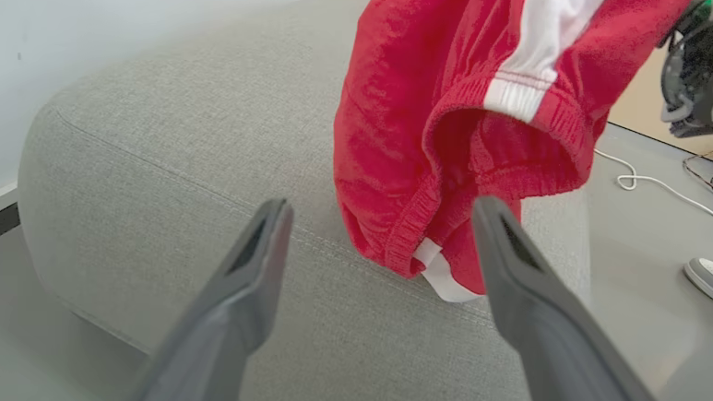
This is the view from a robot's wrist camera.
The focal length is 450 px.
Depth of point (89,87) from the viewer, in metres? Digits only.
0.433
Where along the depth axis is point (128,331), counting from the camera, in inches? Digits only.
18.2
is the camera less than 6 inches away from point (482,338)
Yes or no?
no
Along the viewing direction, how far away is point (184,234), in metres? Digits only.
0.376
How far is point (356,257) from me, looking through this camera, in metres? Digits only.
0.350
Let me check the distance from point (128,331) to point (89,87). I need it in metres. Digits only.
0.244
